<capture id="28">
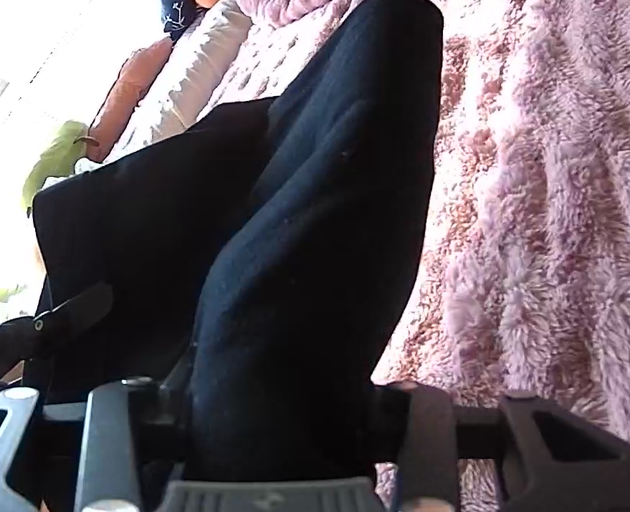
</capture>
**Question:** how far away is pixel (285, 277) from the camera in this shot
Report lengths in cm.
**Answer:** Approx. 10.1 cm

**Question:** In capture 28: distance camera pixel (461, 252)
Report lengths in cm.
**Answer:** Approx. 39.2 cm

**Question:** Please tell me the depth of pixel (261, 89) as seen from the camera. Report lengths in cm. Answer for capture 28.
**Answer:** Approx. 106.0 cm

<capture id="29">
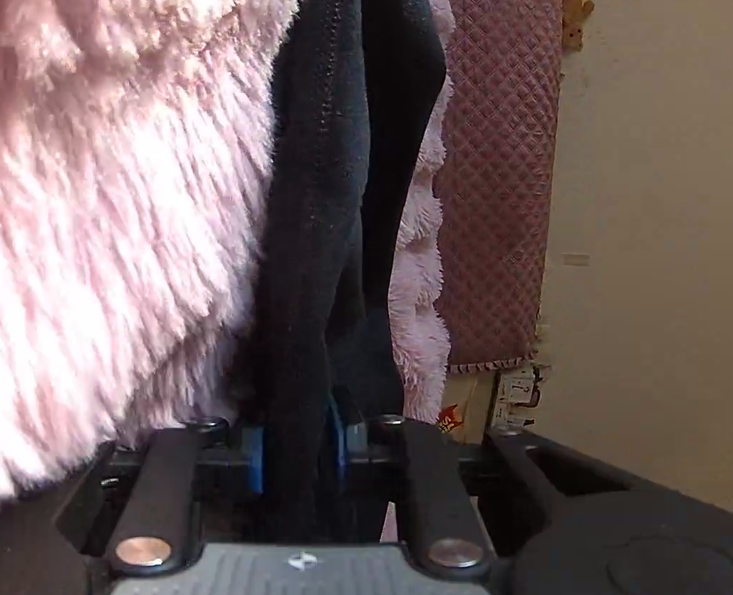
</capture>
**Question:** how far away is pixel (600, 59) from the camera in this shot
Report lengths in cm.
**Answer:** Approx. 169.4 cm

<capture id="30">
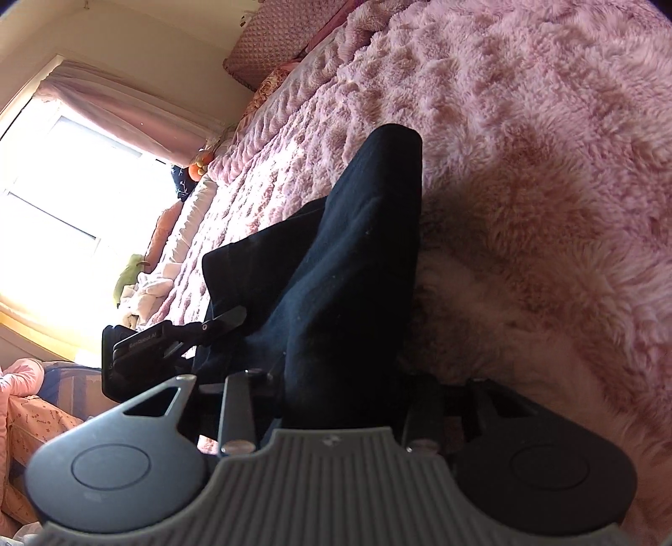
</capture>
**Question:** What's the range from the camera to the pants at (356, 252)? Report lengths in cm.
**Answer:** Approx. 11.1 cm

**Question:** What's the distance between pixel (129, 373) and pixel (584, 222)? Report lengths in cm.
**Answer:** Approx. 35.3 cm

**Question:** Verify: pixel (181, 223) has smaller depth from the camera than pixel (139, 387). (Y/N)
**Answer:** N

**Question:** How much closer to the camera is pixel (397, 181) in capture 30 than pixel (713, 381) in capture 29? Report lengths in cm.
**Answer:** 192.4 cm

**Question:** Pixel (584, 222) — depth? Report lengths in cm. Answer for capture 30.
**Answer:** Approx. 10.7 cm

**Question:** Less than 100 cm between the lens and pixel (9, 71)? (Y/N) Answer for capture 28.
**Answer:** N

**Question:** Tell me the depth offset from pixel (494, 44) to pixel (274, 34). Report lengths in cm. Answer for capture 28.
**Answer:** Approx. 84.4 cm

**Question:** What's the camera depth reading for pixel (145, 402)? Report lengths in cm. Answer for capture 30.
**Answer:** Approx. 6.9 cm

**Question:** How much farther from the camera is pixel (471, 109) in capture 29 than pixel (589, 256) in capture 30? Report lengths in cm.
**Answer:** 144.7 cm

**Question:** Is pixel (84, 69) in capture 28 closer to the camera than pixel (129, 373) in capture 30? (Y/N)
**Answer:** N

